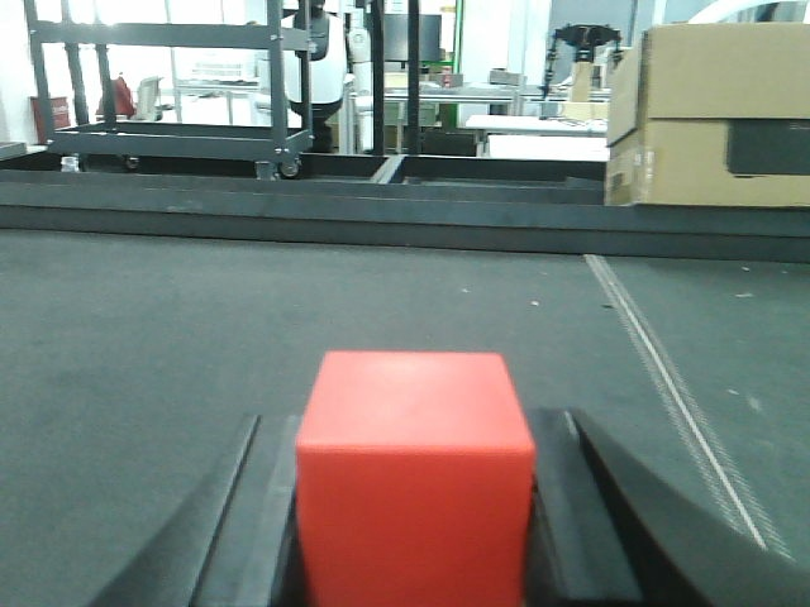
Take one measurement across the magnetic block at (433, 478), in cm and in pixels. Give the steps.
Real size ≈ 3.4 cm
Edges: (296, 478), (533, 478)
Size in pixels = 533 - 296 = 237 px
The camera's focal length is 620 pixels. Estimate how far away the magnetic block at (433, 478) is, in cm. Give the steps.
Distance from the camera = focal length * real size / size in pixels = 620 * 3.4 / 237 = 8.9 cm
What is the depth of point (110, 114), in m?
1.994
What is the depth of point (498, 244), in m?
0.986
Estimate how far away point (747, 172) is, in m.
0.905
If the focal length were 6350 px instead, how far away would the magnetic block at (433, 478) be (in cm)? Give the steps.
Distance from the camera = focal length * real size / size in pixels = 6350 * 3.4 / 237 = 91.1 cm
